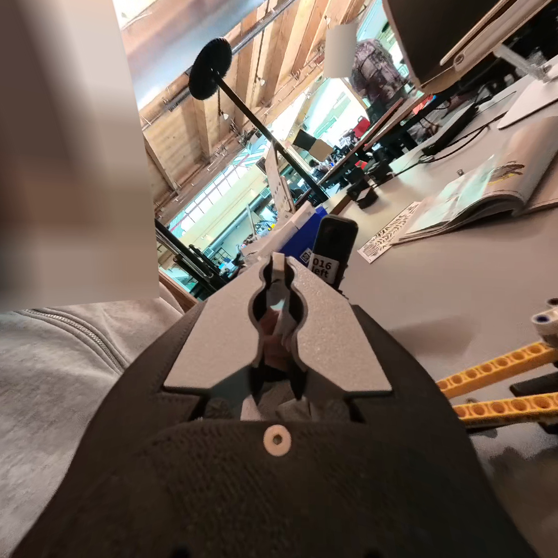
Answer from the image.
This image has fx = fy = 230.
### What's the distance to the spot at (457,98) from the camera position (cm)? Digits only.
354.3

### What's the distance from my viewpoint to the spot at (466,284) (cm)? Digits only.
22.9

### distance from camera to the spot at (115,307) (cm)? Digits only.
27.8

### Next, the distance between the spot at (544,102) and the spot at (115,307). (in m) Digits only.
0.674

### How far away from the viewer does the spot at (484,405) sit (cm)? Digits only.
11.8

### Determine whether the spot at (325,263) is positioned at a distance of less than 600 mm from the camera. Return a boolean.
true

